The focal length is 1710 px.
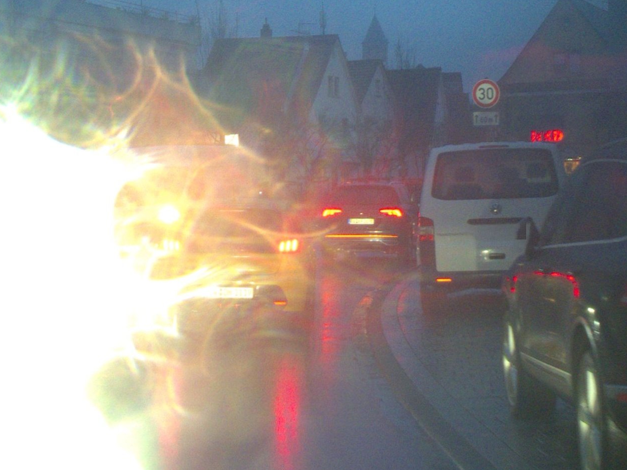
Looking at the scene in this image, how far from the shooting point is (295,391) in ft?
57.8

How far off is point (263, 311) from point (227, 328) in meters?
0.40

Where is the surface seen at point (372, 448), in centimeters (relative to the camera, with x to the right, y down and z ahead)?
(35, 126, 1021)

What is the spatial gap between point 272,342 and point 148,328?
128 centimetres

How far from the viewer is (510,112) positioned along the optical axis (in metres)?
35.4

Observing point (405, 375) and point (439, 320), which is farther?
point (439, 320)

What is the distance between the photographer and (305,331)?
17.6 meters

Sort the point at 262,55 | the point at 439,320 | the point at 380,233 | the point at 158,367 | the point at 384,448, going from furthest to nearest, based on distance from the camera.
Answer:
the point at 262,55, the point at 380,233, the point at 439,320, the point at 158,367, the point at 384,448

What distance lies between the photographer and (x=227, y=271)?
1755cm

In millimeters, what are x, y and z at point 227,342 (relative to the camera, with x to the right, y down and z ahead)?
(-880, 1089, 17435)

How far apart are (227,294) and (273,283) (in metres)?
0.49

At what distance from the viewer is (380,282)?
33.9 meters

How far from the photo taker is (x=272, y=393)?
57.4 feet

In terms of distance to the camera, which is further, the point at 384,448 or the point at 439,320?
the point at 439,320

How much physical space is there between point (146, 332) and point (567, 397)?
770 cm

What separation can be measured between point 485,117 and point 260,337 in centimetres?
1884

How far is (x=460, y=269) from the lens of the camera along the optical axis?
19.4 metres

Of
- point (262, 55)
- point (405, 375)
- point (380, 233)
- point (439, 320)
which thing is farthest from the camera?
point (262, 55)

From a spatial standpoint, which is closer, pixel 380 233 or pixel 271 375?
pixel 271 375

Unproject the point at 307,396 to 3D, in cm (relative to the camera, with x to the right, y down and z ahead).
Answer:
(-6, 165, 1756)

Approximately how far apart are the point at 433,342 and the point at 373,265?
1716 cm

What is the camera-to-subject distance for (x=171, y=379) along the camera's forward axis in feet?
57.2

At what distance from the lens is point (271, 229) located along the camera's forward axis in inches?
693
